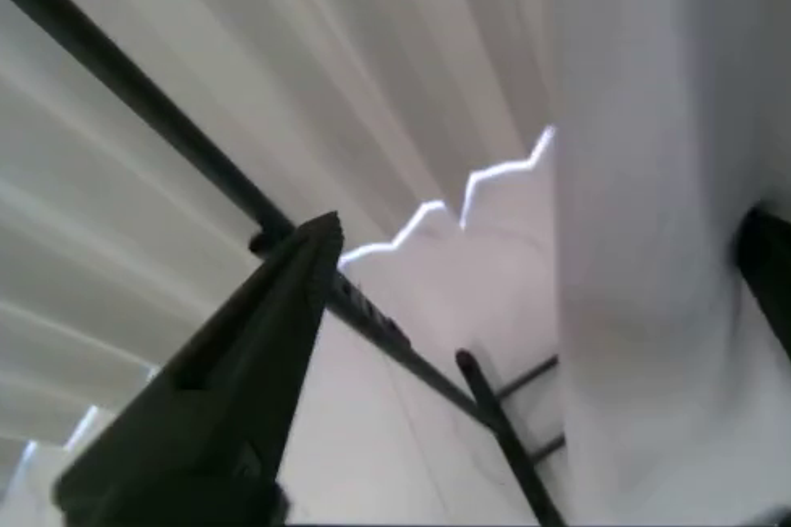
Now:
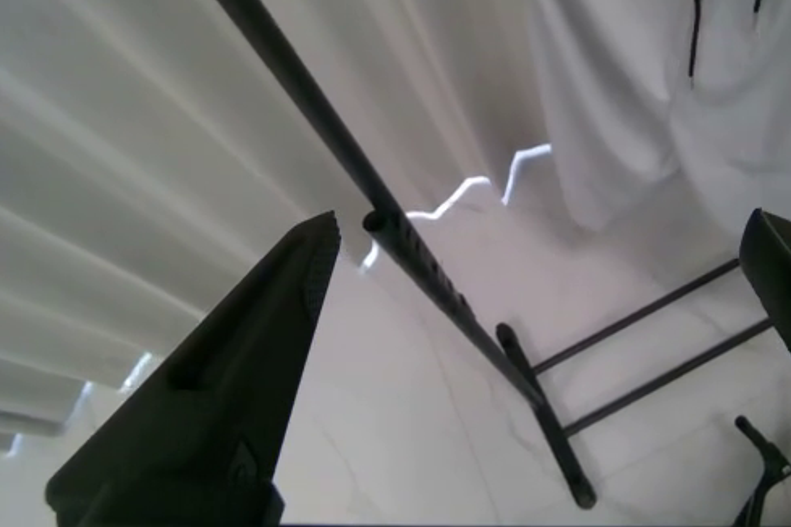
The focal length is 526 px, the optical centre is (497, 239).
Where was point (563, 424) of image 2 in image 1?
[530, 451]
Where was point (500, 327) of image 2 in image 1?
[460, 353]
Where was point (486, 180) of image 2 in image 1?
[441, 205]
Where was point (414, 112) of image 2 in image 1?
[359, 138]
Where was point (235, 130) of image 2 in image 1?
[168, 165]
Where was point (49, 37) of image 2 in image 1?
out of view
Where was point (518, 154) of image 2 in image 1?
[473, 176]
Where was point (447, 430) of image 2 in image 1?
[408, 467]
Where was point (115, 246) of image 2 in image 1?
[47, 294]
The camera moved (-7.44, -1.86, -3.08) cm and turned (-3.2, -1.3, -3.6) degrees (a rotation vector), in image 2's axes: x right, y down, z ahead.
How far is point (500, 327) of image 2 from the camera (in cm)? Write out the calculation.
Match in image 1: (460, 353)
Lens distortion: small
Corrected for the turn = (460, 353) rotated by (3.2, 1.3, 3.6) degrees = (466, 320)
Disparity in x = 466 - 500 = -34 px
Pixels from centre = 466 - 497 = -31 px
Depth = (focal length · move right - pixels from centre · move ahead) / disparity = (526 · (-7.44) - (-31) · (-3.08)) / (-34) = (-3913.44 - 95.48) / (-34) = -4008.92 / (-34) = 117.9 cm
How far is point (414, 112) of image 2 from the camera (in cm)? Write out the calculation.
Match in image 1: (359, 138)
Lens distortion: small
Corrected for the turn = (359, 138) rotated by (3.2, 1.3, 3.6) degrees = (378, 100)
Disparity in x = 378 - 414 = -36 px
Pixels from centre = 378 - 497 = -119 px
Depth = (focal length · move right - pixels from centre · move ahead) / disparity = (526 · (-7.44) - (-119) · (-3.08)) / (-36) = (-3913.44 - 366.52) / (-36) = -4279.96 / (-36) = 118.9 cm
